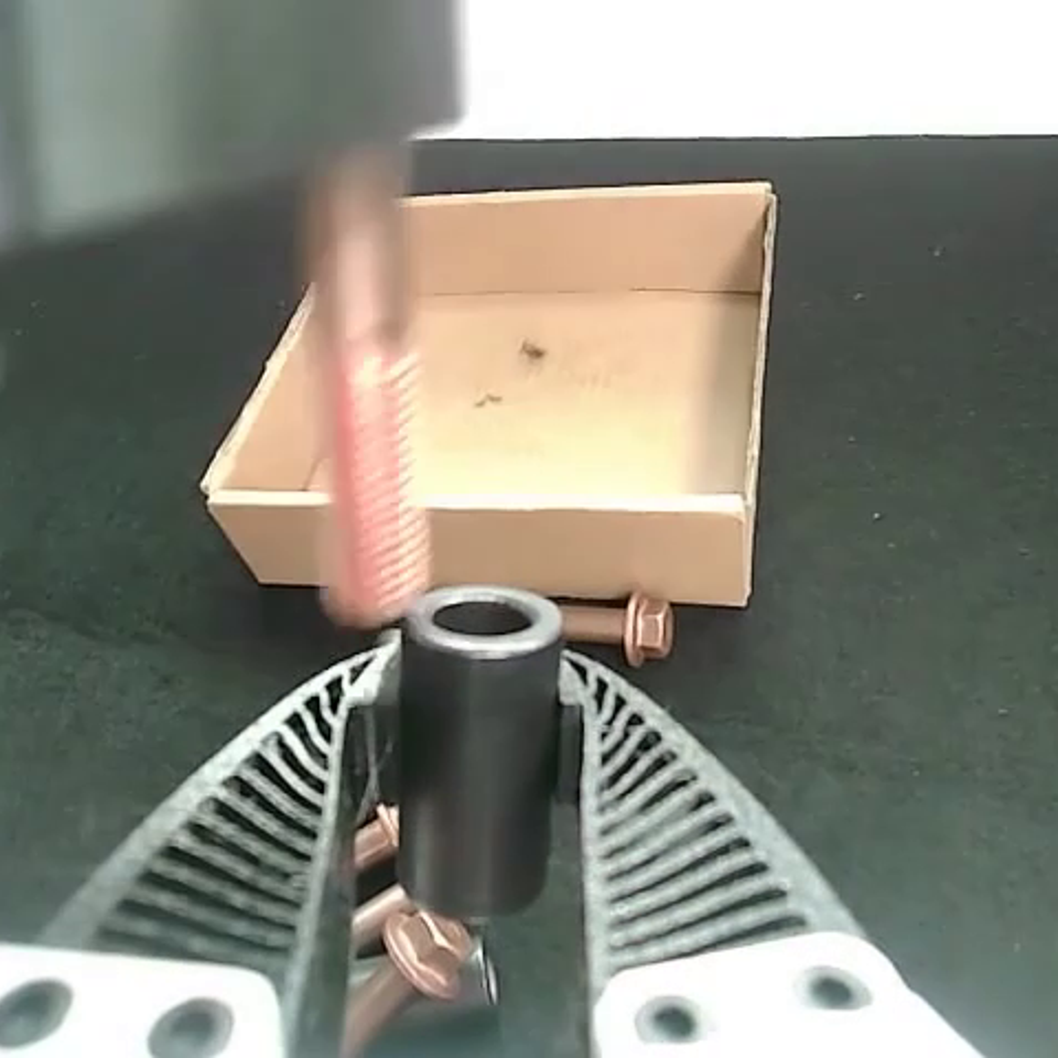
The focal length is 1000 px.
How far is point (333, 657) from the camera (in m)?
0.311
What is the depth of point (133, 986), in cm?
7.3
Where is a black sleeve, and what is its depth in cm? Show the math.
Position in the image: (479, 772)
Edge pixels: (474, 918), (483, 587)
Size in the image = sqrt((483 - 474)^2 + (918 - 587)^2) = 331 px
True size: about 4.0 cm
Depth = focal length * true size / size in the image = 1000 * 4.0 / 331 = 12.1 cm
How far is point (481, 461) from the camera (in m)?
0.354
